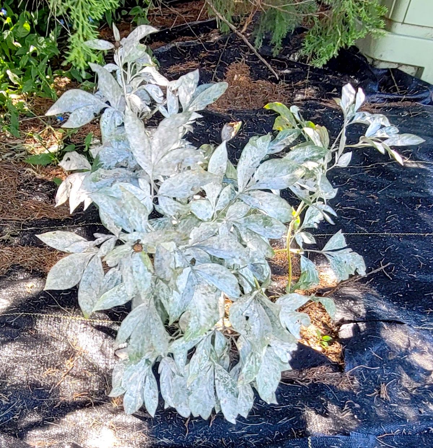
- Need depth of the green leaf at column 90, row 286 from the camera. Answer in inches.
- 37.5 inches.
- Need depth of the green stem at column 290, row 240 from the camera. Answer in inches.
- 50.0 inches.
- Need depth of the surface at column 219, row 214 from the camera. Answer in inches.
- 38.5 inches.
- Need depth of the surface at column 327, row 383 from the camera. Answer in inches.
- 50.1 inches.
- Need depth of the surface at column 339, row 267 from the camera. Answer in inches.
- 45.6 inches.
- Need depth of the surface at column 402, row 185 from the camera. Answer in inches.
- 69.1 inches.
